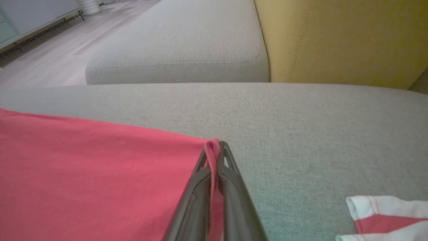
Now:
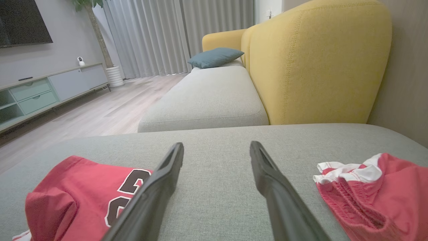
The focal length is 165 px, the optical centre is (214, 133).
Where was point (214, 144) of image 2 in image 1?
[160, 120]
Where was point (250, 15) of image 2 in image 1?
out of view
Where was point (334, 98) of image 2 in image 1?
[381, 42]
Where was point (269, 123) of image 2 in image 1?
[269, 76]
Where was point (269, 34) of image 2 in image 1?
out of view
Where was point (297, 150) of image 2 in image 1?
[309, 148]
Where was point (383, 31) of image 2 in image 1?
out of view
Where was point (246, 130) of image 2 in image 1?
[225, 93]
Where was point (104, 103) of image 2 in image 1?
[75, 36]
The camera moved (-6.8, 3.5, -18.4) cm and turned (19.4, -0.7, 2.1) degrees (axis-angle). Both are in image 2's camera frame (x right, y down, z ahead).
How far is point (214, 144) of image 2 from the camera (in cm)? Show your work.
Match in image 1: (160, 120)
Lens distortion: small
With the camera's turn undone = (160, 120) rotated by (-19.4, 0.7, -2.1) degrees = (161, 179)
Parallax in x = 161 - 214 = -53 px
Pixels from centre = 161 - 214 = -53 px
Depth = (focal length × move right - pixels from centre × move ahead) / parallax = (165 × (-6.8) - (-53) × (-18.4)) / (-53) = (-1122 - 975.2) / (-53) = -2097.2 / (-53) = 39.6 cm
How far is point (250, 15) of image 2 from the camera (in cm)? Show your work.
Match in image 1: out of view, so can't triangulate
Depth ≈ 312.5 cm
